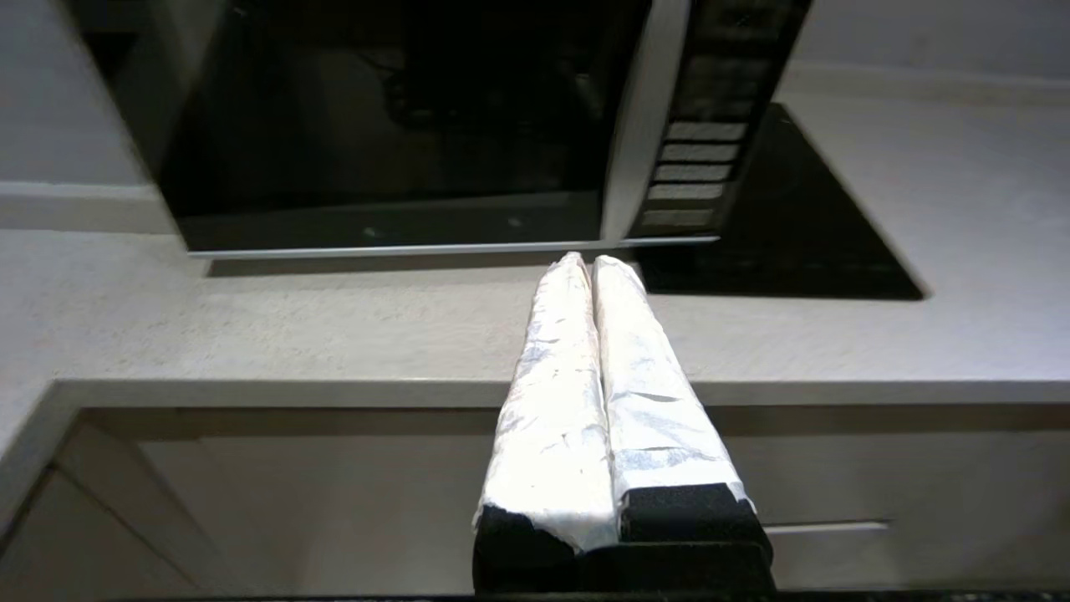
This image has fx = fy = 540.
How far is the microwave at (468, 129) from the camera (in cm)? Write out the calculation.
Physical size ≈ 48.5 cm
Endpoints: (127, 129), (756, 129)
Size in the image = 756 - 127 = 629 px
Depth = focal length · physical size / size in the image = 540 · 48.5 / 629 = 41.6 cm
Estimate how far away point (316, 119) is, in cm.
39.9
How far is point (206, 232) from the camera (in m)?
0.455
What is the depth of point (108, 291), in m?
0.478
